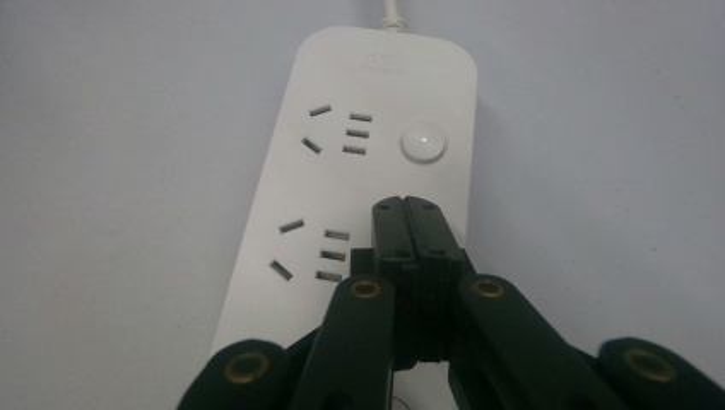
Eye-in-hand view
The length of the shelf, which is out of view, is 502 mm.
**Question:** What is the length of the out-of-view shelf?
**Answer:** 502 mm

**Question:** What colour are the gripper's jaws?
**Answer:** Black

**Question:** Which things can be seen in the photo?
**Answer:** A power strip with a round button and a cable, and a gripper, are in view over a plain surface.

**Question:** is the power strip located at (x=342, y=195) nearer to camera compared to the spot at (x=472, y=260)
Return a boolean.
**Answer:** true

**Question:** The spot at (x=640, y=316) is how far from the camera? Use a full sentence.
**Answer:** Judging by eye, the spot at (x=640, y=316) is 13.4 centimeters from the camera.

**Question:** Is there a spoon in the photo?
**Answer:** No, there isn't.

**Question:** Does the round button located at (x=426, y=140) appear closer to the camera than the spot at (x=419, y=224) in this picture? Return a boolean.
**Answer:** false

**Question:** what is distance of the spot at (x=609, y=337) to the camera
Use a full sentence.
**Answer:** The distance between the lens and the spot at (x=609, y=337) is 13.2 centimeters.

